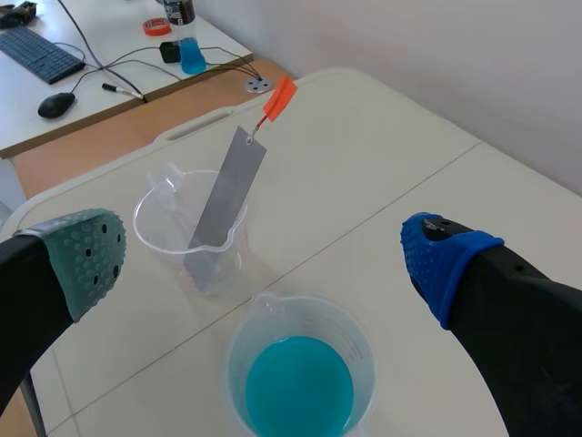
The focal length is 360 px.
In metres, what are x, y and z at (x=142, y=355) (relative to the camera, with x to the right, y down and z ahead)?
(-0.135, 0.122, 0.310)

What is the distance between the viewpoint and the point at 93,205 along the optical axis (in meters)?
0.414

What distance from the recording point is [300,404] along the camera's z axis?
0.864 feet

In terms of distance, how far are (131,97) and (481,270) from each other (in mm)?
1013

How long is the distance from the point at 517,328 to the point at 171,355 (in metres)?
0.301

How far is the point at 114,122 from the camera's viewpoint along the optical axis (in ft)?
2.869

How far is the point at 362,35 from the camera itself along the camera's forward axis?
0.731m

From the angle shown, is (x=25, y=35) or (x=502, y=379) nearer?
(x=502, y=379)

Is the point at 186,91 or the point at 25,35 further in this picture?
the point at 25,35

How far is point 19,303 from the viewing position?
3.03 inches

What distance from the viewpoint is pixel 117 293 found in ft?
1.139

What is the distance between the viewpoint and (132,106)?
0.918 m

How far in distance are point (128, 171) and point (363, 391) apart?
0.374 metres

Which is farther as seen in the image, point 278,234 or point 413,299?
point 278,234

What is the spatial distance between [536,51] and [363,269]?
42.2 centimetres

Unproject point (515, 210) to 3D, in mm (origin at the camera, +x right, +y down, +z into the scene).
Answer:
(250, -6, 402)

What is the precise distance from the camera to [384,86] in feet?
1.825

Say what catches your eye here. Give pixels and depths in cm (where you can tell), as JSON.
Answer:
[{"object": "plate", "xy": [228, 191], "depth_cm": 30.9}, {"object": "blue beaker", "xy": [300, 373]}, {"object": "keyboard", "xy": [41, 55], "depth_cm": 105.2}]
